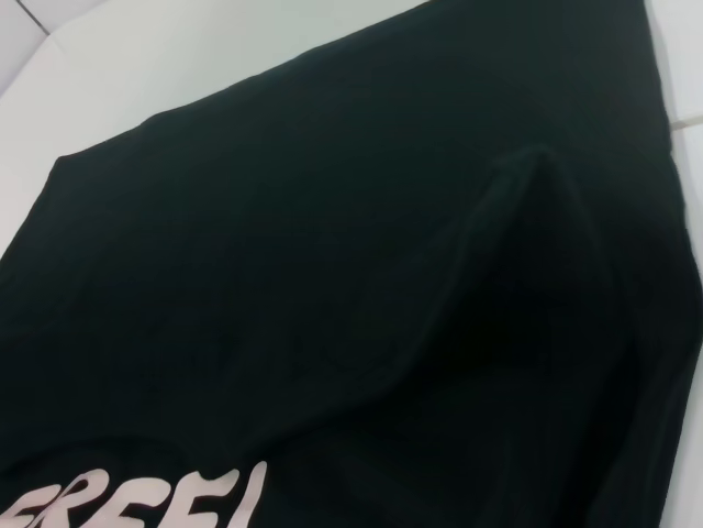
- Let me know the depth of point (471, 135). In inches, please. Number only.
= 14.3
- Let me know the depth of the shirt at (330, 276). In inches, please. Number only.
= 13.7
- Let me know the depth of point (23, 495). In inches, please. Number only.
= 14.1
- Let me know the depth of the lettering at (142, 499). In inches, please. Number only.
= 12.3
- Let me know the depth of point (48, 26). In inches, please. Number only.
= 39.9
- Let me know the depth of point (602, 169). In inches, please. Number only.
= 11.9
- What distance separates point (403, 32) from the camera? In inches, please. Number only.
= 18.8
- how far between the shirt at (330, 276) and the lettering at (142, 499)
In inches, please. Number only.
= 5.5
